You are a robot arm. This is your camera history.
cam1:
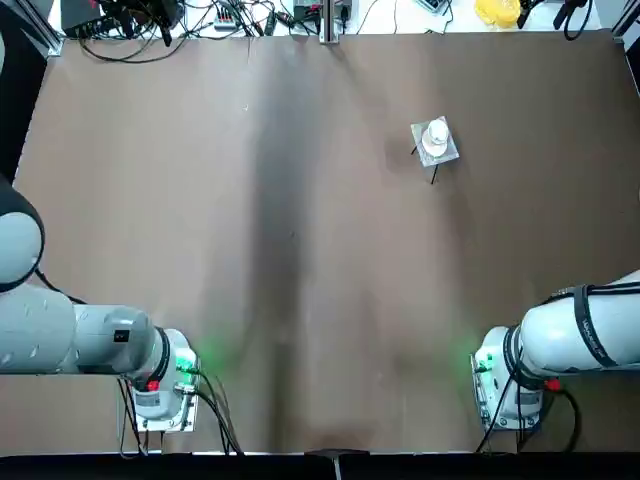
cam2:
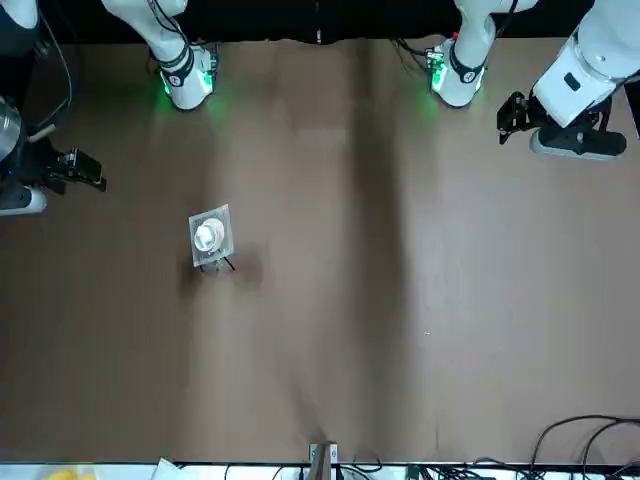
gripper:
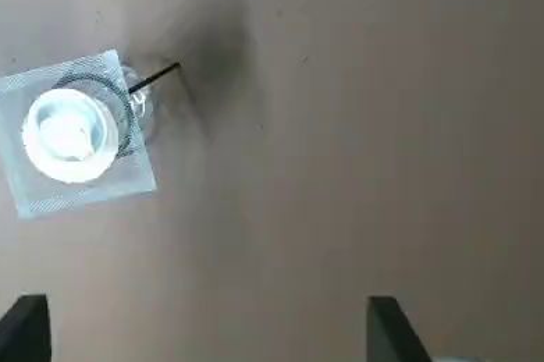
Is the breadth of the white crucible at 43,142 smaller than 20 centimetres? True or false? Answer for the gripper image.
true

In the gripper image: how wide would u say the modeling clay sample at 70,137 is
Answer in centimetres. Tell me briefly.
About 8.4 centimetres across.

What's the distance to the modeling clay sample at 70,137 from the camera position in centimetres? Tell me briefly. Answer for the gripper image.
About 46.2 centimetres.

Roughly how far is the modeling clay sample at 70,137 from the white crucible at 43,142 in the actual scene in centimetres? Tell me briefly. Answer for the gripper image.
About 2.4 centimetres, straight-line.

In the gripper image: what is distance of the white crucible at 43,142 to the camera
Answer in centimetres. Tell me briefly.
That's 46.4 centimetres.

